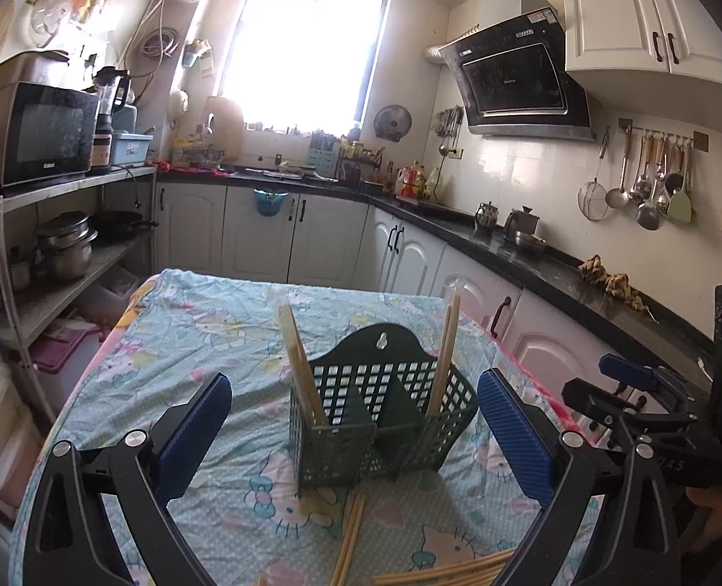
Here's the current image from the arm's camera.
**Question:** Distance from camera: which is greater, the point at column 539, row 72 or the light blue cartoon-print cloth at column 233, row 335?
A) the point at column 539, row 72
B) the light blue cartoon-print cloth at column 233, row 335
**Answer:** A

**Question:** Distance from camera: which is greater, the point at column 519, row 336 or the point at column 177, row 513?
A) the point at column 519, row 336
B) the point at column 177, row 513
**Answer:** A

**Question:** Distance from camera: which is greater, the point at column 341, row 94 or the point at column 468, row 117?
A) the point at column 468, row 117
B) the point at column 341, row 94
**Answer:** B

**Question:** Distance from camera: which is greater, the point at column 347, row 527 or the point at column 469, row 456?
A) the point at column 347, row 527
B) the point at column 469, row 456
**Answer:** B

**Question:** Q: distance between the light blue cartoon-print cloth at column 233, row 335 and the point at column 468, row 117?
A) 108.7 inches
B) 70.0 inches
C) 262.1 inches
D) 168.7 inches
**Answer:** B

